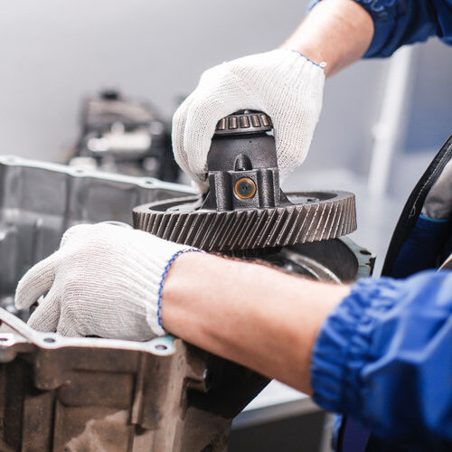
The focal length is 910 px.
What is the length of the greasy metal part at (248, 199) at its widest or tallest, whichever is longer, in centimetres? I'd put the greasy metal part at (248, 199) at 21.5 cm.
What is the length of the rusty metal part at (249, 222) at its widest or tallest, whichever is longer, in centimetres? I'd put the rusty metal part at (249, 222) at 20.8 cm.
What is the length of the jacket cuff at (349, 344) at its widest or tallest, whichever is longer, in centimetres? I'd put the jacket cuff at (349, 344) at 10.1 cm.
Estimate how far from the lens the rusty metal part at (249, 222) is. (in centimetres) That's 85.1 cm.
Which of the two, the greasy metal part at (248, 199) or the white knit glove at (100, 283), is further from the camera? Looks like the greasy metal part.
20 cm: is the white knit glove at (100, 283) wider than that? no
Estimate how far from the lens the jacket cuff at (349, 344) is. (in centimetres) Roughly 66.3 cm from the viewpoint.
